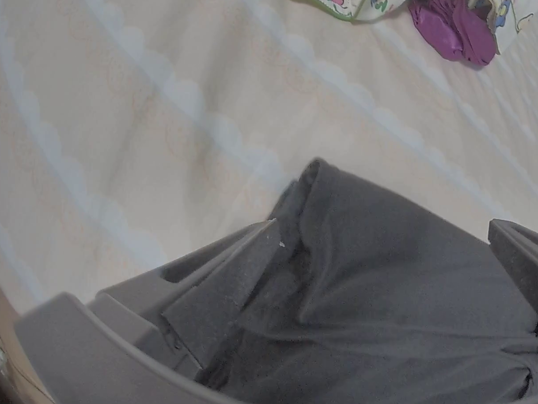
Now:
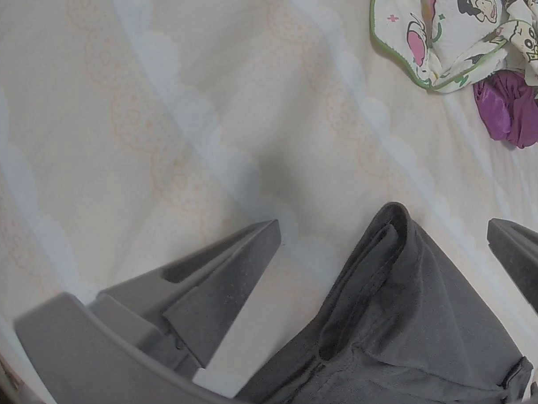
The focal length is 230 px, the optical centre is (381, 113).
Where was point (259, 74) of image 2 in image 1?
[197, 33]
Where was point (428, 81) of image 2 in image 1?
[349, 15]
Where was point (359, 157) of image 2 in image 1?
[286, 78]
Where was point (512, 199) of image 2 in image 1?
[488, 116]
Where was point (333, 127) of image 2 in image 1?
[259, 58]
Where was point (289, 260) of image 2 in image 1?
[235, 162]
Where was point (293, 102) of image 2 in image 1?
[224, 46]
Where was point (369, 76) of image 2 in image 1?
[287, 18]
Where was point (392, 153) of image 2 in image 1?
[320, 73]
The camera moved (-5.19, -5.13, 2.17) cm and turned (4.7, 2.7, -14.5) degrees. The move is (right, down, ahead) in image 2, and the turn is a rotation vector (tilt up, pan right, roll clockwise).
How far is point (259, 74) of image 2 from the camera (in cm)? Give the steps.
In image 1: (197, 33)
Lens distortion: too large to triangulate
Depth: about 9.3 cm
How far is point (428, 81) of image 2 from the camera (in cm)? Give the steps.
In image 1: (349, 15)
Lens distortion: small
Corrected for the turn = (349, 15) rotated by (-4.7, -2.7, 14.5) degrees = (362, 30)
Disparity in x = 362 - 428 = -66 px
Pixels from centre = 362 - 381 = -19 px
Depth = (focal length * move right - pixels from centre * move ahead) / disparity = (230 * (-5.19) - (-19) * 2.17) / (-66) = (-1193.7 - (-41.23)) / (-66) = -1152.47 / (-66) = 17.5 cm
